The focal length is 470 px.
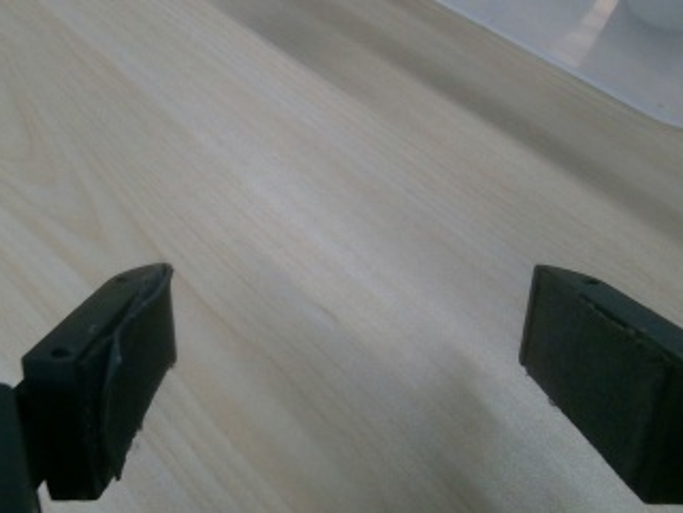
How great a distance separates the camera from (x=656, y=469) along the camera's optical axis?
70 mm

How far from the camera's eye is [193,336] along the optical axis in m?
0.132

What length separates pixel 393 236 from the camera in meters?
0.144

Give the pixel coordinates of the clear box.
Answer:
(622,65)

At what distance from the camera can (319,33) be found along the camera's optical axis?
179 mm

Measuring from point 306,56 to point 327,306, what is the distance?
98mm

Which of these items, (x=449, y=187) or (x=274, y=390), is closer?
(x=274, y=390)

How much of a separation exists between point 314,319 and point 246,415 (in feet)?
0.106

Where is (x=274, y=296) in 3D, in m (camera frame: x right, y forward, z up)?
(-0.020, 0.136, -0.012)

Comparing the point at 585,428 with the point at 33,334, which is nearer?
the point at 585,428

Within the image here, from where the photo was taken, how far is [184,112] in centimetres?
16.4

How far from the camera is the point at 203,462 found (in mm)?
118

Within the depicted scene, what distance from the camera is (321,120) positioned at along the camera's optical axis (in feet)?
0.531

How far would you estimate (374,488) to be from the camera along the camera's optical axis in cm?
11.6

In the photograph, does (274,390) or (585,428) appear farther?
(274,390)

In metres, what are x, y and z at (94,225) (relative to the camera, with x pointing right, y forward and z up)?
(-0.081, 0.147, 0.010)

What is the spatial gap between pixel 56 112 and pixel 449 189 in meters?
0.146

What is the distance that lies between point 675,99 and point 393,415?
14.1 centimetres
